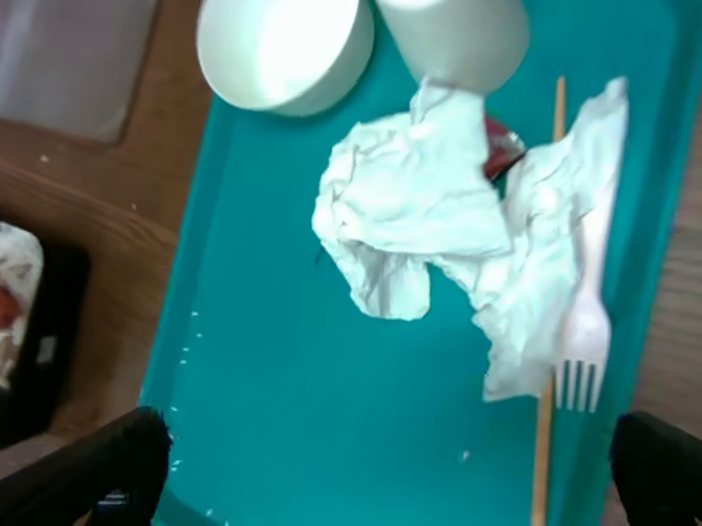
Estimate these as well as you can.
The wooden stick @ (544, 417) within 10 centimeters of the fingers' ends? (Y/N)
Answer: N
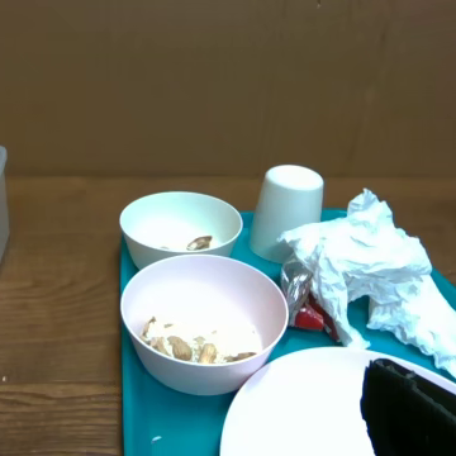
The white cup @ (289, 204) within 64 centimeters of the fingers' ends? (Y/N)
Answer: Y
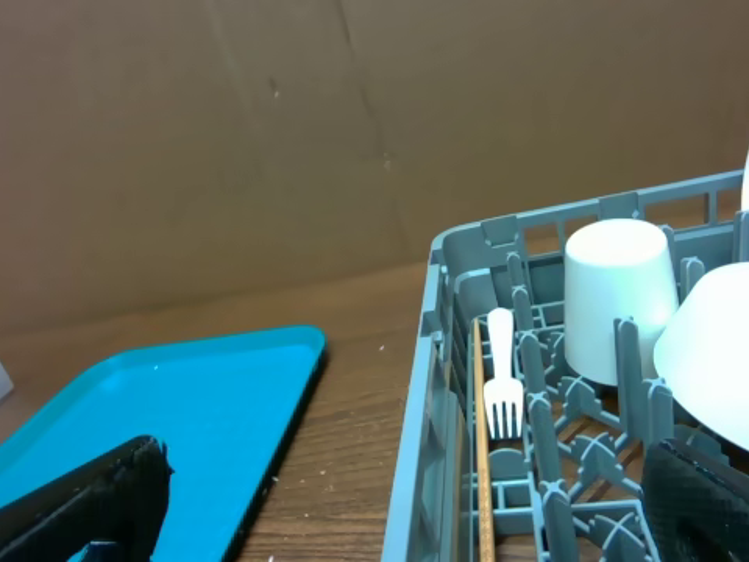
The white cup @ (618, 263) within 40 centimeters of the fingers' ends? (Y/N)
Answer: Y
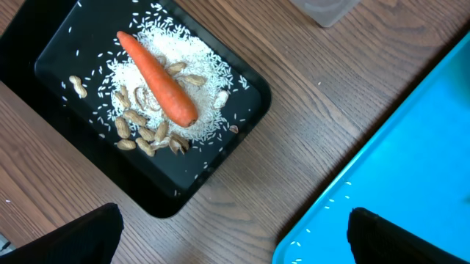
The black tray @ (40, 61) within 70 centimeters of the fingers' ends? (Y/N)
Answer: Y
